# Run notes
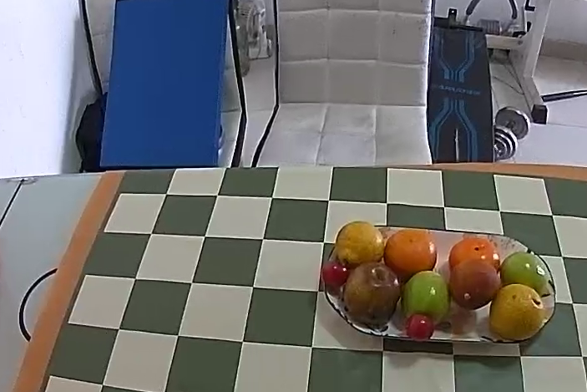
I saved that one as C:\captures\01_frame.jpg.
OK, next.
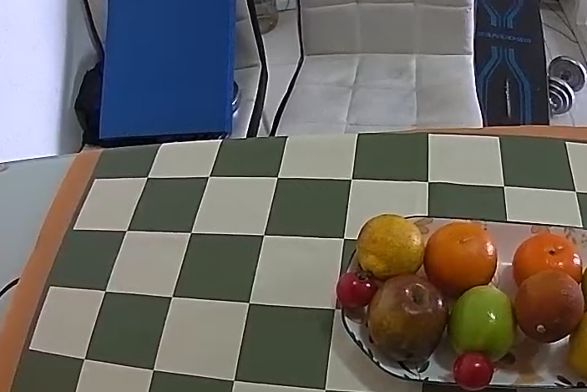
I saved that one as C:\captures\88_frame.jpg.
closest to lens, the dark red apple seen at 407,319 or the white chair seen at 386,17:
the dark red apple
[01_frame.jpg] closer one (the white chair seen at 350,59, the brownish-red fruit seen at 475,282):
the brownish-red fruit
